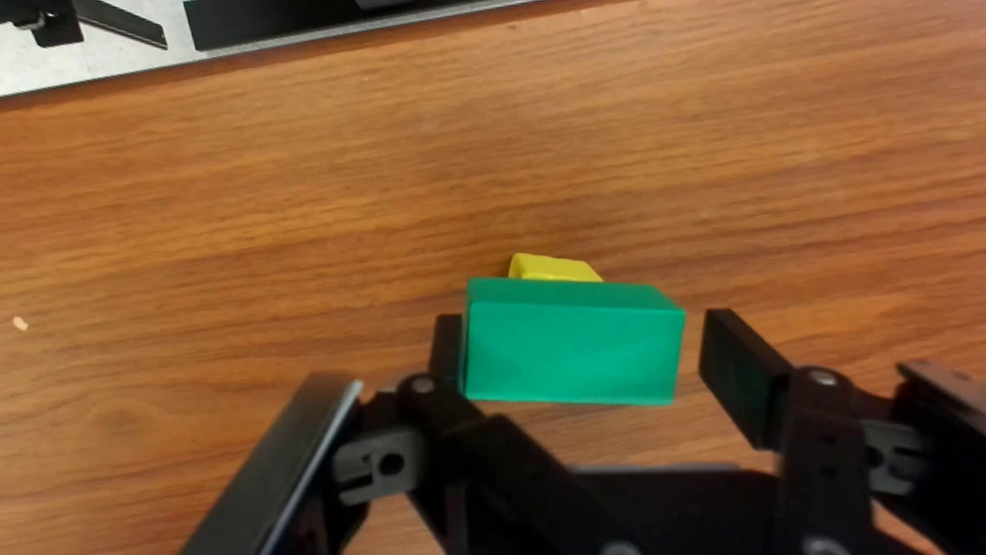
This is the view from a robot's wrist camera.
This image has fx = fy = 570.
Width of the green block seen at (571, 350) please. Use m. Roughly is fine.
about 0.04 meters
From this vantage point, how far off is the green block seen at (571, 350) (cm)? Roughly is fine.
about 15 centimeters
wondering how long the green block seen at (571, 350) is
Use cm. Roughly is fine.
about 6 centimeters
